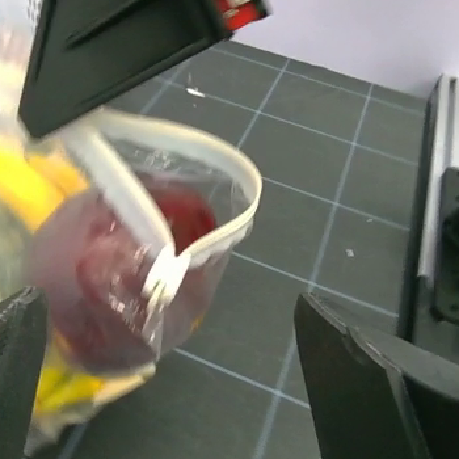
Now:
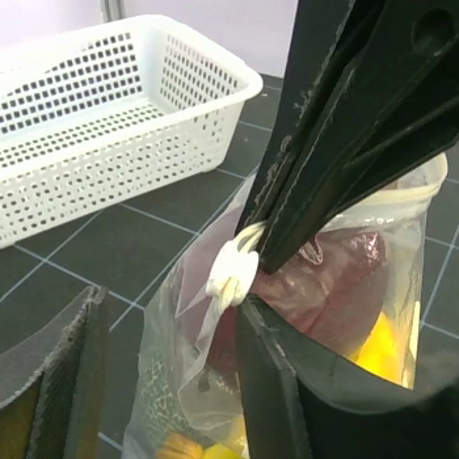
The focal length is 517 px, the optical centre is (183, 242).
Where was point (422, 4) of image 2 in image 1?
moved
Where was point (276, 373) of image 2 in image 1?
on the gripper
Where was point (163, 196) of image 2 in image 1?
hidden
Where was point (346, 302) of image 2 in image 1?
moved
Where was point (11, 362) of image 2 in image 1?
on the gripper
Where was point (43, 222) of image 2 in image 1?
out of view
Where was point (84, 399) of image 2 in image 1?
on the gripper
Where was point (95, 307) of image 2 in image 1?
on the gripper
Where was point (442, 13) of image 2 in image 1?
moved
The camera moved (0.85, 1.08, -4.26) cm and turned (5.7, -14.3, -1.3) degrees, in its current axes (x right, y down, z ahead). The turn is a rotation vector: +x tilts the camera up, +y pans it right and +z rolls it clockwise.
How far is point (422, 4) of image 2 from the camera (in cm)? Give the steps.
In image 1: it moved, so can't triangulate
Depth by eye: about 10.6 cm
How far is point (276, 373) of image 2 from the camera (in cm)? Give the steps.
In image 1: it moves with the camera, so can't triangulate
Depth by eye: about 9.2 cm
